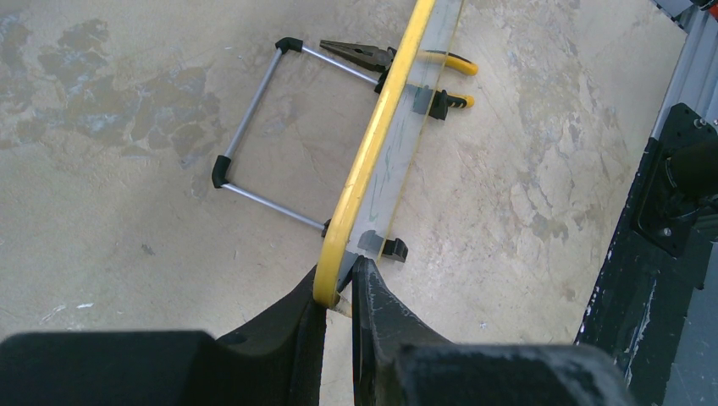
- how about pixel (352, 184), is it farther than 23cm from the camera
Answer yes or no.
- No
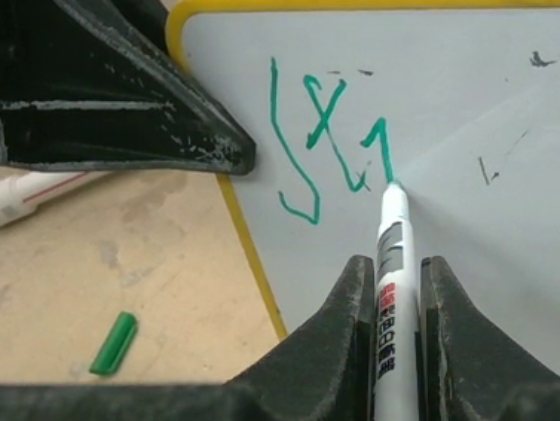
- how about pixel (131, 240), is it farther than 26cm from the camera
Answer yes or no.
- Yes
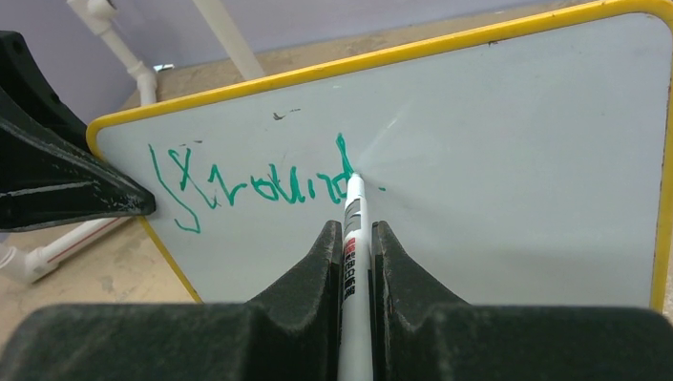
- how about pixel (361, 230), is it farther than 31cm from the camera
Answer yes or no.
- No
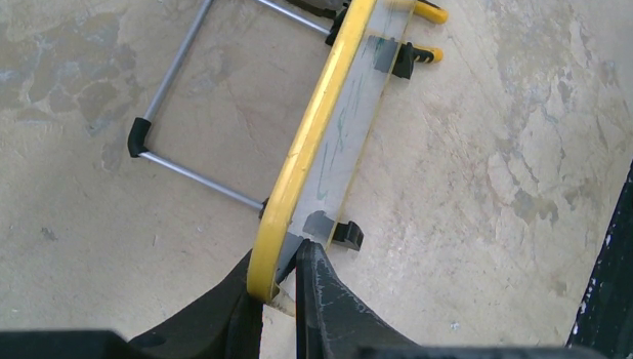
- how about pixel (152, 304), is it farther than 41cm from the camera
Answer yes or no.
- No
